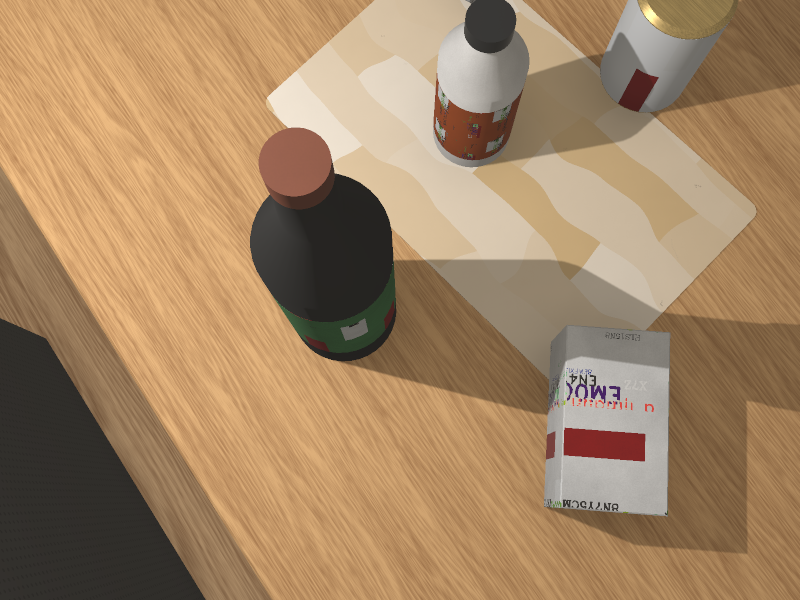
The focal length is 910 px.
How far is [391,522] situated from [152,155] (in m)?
0.328

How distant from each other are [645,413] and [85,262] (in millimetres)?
415

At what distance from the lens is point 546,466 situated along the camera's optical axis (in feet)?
2.082

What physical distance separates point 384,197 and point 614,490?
0.887 feet

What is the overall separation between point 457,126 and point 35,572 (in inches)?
26.02

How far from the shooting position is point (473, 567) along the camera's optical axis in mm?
627

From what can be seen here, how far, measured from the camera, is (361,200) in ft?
1.509

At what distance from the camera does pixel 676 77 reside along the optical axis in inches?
25.01

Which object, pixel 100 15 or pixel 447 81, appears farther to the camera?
pixel 100 15

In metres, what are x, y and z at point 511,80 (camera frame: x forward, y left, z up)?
(0.568, -0.070, 0.137)

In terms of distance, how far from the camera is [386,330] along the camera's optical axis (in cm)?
63.0

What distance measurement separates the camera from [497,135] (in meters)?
0.637

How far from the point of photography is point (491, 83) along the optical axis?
22.19 inches

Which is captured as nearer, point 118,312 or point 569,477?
point 569,477

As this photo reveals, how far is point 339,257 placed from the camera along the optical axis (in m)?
0.446

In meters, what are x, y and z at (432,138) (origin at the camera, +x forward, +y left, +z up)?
(0.693, -0.025, 0.123)

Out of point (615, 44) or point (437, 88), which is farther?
point (615, 44)
